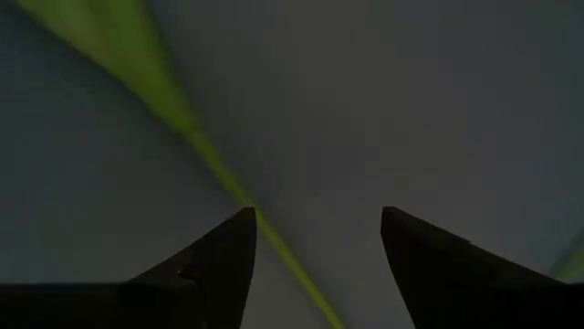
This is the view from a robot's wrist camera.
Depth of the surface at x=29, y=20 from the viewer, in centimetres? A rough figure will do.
The surface at x=29, y=20 sits about 10 cm away.
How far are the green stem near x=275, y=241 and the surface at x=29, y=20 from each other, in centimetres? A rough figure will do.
Around 12 cm.
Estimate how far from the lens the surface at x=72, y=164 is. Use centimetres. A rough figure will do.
Somewhere near 11 cm.
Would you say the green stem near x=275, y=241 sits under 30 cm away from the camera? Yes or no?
Yes.
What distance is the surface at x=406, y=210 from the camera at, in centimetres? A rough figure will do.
It's about 15 cm away.
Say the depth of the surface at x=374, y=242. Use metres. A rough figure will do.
About 0.15 m.
